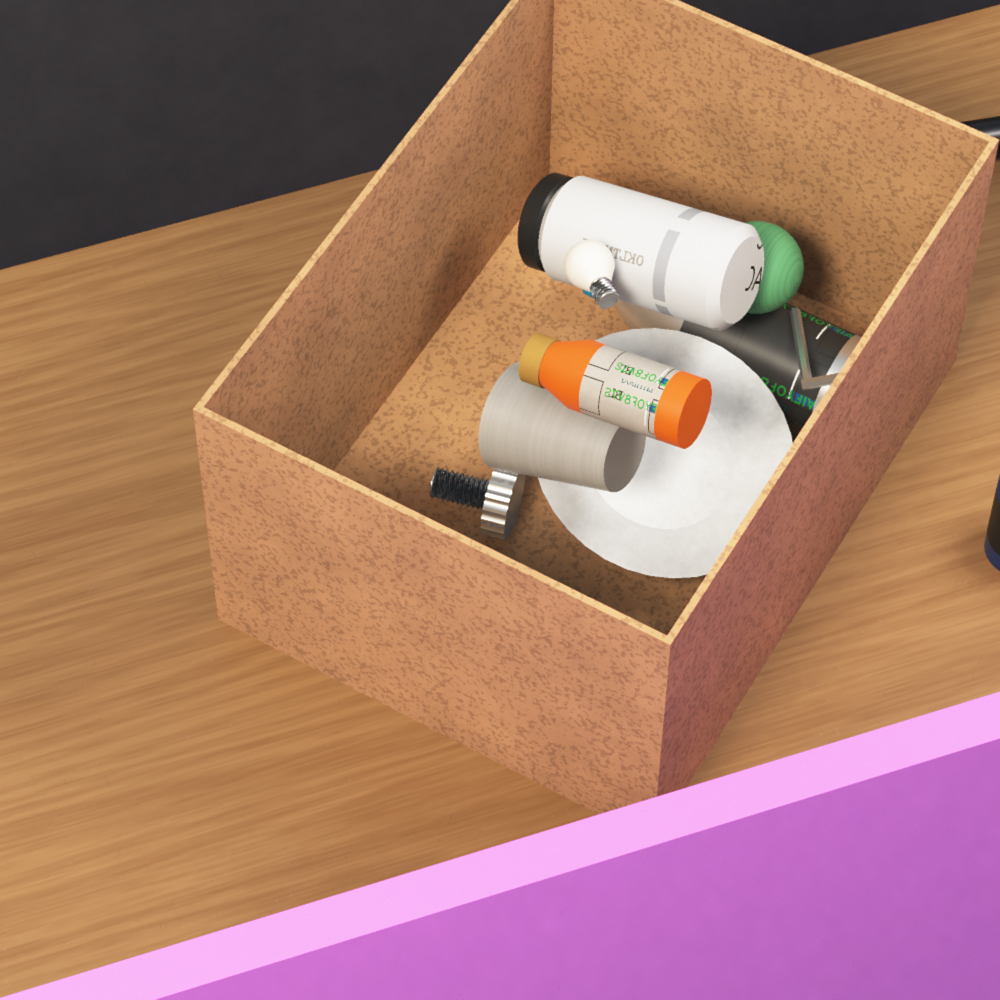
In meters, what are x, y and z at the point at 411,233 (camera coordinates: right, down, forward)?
(-0.053, -0.161, 2.064)

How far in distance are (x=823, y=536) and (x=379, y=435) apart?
0.293 meters

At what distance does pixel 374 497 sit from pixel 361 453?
281 millimetres

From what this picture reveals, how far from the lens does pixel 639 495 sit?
2.073 m

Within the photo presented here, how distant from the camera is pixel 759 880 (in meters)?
1.415

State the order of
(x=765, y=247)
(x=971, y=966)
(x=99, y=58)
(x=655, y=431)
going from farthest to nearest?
(x=99, y=58), (x=765, y=247), (x=655, y=431), (x=971, y=966)

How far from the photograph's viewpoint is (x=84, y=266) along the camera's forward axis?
7.274 feet

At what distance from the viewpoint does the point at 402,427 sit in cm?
214.4

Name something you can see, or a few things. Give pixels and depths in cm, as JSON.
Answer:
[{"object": "bulb", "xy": [592, 271], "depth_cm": 201.8}, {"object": "hex key", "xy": [803, 355], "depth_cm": 208.0}]

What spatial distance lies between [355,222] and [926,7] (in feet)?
2.929

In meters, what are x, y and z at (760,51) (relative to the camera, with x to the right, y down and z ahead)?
(0.156, -0.268, 2.043)

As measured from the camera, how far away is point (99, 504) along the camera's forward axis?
6.936ft

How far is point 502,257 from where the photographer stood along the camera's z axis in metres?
2.219

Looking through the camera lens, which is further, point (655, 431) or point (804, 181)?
point (804, 181)

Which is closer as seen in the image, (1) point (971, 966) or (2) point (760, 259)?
(1) point (971, 966)

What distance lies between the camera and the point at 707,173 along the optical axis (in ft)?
7.087

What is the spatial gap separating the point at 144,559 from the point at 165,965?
0.786 meters

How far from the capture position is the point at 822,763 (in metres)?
1.375
